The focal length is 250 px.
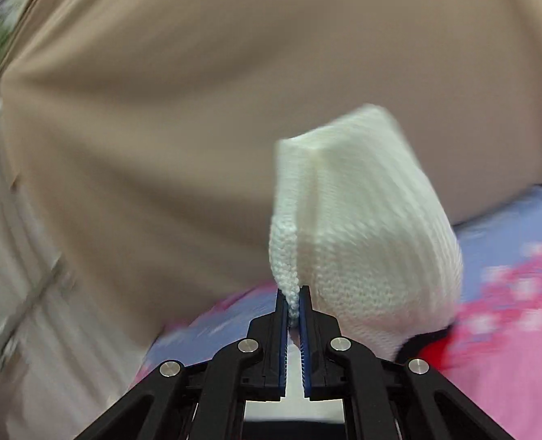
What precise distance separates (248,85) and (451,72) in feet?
0.90

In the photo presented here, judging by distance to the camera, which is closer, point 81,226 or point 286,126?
point 286,126

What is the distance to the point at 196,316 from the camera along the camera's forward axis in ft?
2.62

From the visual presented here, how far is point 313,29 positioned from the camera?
0.24m

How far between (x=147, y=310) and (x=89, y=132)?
64.0 centimetres

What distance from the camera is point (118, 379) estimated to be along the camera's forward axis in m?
0.65

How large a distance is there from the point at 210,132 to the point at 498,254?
0.51 metres

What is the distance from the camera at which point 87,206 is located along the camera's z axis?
60.1 centimetres

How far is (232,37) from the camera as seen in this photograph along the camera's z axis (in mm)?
273

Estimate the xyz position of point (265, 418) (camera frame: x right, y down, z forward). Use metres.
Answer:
(-0.018, 0.342, 0.338)

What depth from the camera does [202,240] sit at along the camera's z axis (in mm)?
617

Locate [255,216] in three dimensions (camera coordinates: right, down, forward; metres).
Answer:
(-0.032, -0.006, 0.510)

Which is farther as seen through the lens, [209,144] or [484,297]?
[209,144]

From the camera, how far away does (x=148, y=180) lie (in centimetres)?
50.0

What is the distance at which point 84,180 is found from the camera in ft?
1.82

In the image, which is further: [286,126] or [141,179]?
[141,179]

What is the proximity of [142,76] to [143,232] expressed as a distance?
427mm
